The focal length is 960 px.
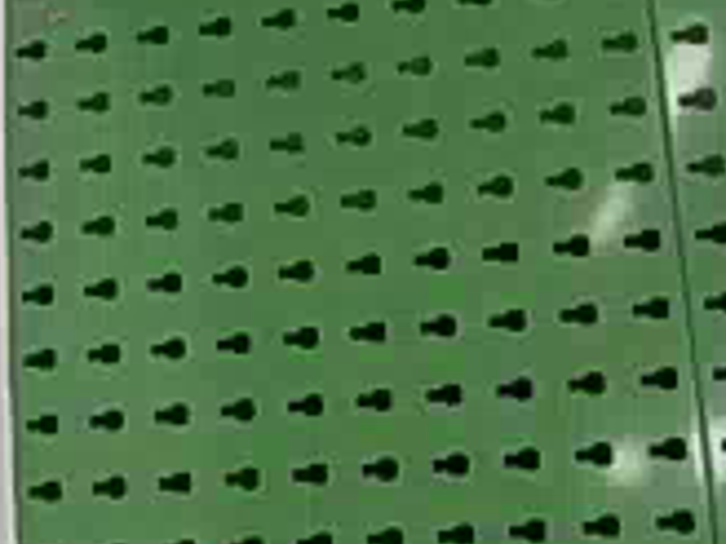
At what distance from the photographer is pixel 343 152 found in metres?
0.73

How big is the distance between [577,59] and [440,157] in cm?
12.4

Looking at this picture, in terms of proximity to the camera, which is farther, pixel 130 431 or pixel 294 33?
pixel 294 33

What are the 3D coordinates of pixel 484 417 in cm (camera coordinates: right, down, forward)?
(8.5, 10.5, 68.7)

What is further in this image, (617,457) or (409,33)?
(409,33)

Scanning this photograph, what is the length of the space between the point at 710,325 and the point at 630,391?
0.240ft

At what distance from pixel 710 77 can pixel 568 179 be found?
125mm

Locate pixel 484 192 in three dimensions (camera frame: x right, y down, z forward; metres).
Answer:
(0.087, -0.057, 0.727)

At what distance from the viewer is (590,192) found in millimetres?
722

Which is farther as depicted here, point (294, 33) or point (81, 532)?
point (294, 33)

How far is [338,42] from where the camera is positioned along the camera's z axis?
2.474 feet

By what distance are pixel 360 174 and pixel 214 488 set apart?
0.26m

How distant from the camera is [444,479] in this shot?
677mm

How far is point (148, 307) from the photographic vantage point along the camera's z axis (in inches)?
27.98

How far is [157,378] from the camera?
699 mm

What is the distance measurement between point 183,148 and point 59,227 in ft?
0.37

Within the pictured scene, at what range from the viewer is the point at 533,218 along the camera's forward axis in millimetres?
719

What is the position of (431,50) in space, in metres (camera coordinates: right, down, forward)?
(0.049, -0.165, 0.750)

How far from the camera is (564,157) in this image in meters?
0.73

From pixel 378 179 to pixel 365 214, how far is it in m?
0.03

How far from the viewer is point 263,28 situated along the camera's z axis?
759mm
